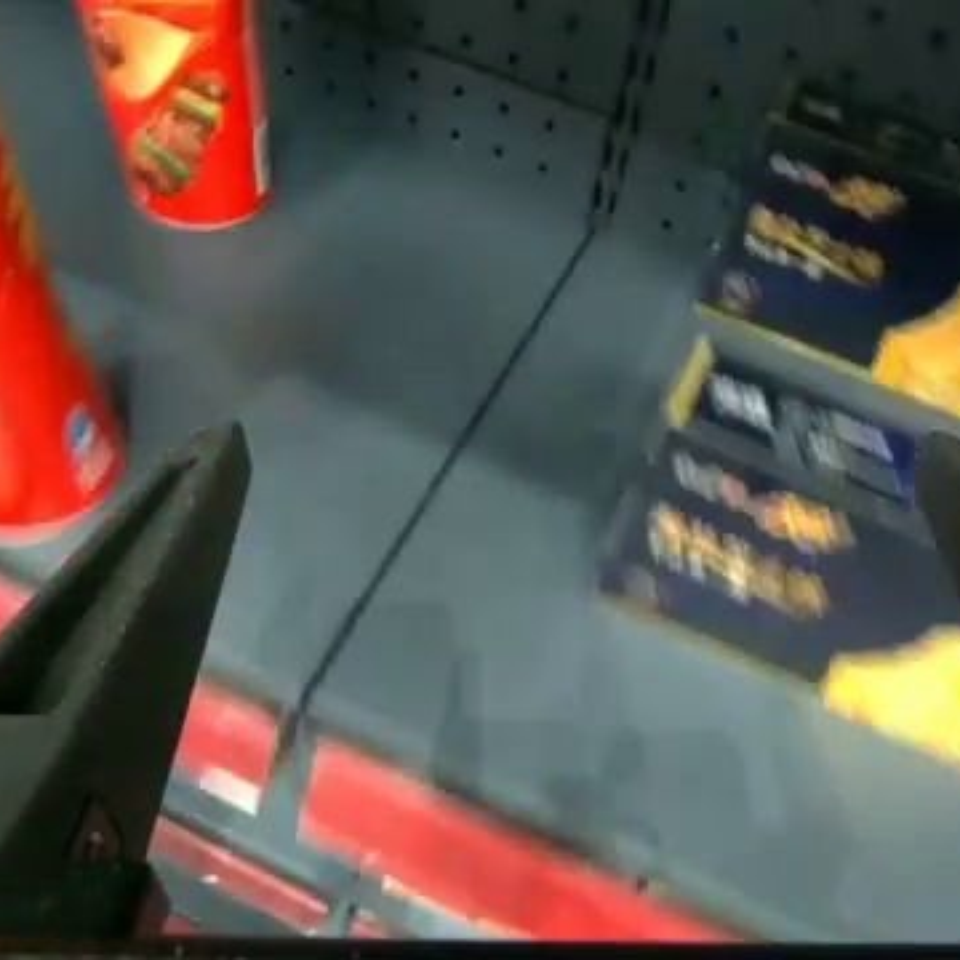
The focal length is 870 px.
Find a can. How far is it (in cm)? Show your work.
Position in the image: (172, 49)
Edge pixels: (111, 118), (262, 103)
Apparent size = √((262 − 111)² + (118 − 103)²) = 152 px
True size ≈ 6.4 cm
Depth = focal length × true size ÷ apparent size = 870 × 6.4 ÷ 152 = 36.6 cm
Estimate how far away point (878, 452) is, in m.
0.26
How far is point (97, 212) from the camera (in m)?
0.41
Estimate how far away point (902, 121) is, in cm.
35.4
